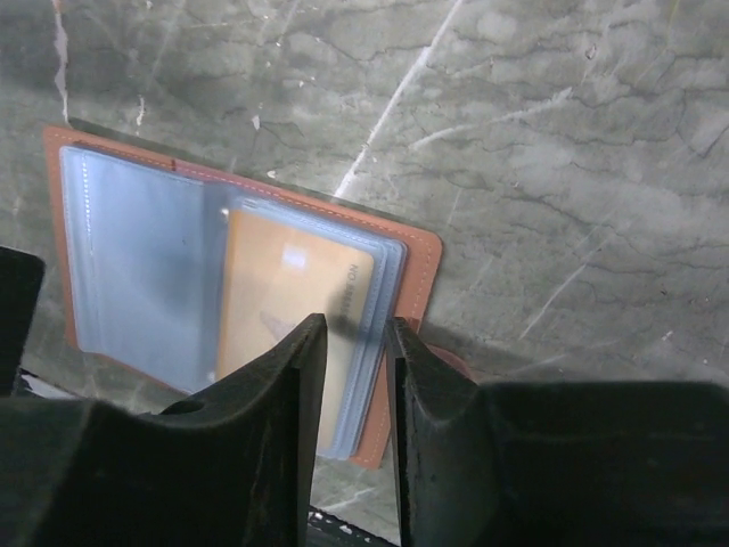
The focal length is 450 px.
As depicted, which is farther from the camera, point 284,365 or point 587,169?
point 587,169

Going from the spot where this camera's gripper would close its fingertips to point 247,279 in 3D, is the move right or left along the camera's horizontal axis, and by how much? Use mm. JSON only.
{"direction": "left", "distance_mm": 42}

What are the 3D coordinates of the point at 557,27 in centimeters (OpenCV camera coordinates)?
(4.8, -6.3, 11.6)

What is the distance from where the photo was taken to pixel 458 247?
0.144m

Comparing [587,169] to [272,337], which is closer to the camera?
[587,169]

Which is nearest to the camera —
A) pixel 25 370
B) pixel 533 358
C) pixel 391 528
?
pixel 533 358

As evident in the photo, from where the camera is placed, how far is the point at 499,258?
0.463 feet

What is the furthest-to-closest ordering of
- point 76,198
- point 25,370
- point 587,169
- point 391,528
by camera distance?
point 25,370 → point 391,528 → point 76,198 → point 587,169

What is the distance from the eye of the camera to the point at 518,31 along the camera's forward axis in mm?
119

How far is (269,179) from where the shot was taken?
15.7 centimetres

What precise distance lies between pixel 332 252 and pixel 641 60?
100 mm

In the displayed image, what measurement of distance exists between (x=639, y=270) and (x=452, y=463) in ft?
0.357

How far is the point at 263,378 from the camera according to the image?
0.300 ft

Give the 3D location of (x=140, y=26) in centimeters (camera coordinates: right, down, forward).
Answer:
(-8.0, -8.3, 15.2)

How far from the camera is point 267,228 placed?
15.2cm

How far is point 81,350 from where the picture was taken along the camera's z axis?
222mm

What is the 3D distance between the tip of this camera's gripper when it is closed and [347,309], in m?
0.007

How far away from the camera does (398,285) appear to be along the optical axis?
0.148 m

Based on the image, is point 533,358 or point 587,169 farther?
point 533,358

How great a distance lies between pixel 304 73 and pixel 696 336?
5.63 inches

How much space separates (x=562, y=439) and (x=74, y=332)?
24.7 cm

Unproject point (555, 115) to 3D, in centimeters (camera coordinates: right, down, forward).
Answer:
(5.0, -4.3, 12.3)

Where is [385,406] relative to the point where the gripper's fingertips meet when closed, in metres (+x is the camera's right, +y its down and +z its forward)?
(0.008, 0.034, 0.019)

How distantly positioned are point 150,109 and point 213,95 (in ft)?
0.092

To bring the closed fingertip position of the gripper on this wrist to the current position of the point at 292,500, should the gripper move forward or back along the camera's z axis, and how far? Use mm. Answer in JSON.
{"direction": "back", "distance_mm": 57}

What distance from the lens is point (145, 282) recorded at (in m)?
0.179

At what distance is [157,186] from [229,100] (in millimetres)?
41
